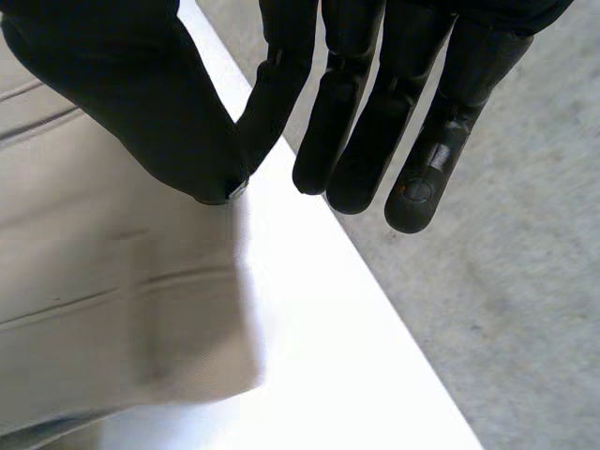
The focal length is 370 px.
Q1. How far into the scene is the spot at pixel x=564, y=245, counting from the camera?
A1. 0.529 metres

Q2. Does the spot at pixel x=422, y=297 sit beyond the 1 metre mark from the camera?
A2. No

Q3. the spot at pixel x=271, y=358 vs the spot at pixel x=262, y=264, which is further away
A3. The spot at pixel x=262, y=264

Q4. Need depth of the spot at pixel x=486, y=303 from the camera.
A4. 0.598 metres

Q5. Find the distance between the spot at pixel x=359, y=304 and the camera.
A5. 0.609 metres

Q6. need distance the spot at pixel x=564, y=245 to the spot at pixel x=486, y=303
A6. 0.144 metres

